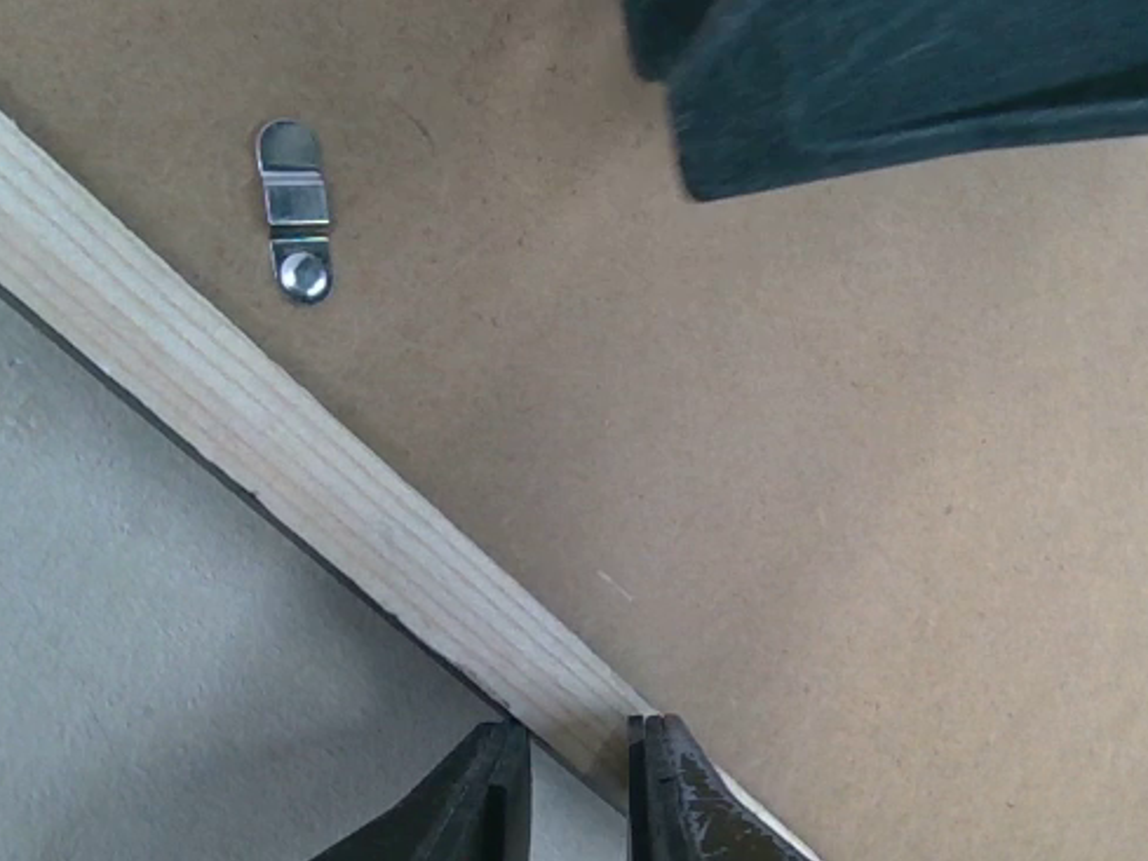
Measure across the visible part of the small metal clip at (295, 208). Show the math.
True span ~ 2.4 cm
Endpoints: (281, 119), (312, 304)
Span in pixels = sqrt((312 - 281)**2 + (304 - 119)**2) = 188 px
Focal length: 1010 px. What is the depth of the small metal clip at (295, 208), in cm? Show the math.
Distance = focal length * true span / span in pixels = 1010 * 2.4 / 188 = 12.9 cm
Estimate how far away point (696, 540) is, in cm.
17.1
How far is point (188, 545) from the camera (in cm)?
13.8
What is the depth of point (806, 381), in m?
0.18
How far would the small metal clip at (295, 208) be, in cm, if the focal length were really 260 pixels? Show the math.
Distance = focal length * true span / span in pixels = 260 * 2.4 / 188 = 3.3 cm
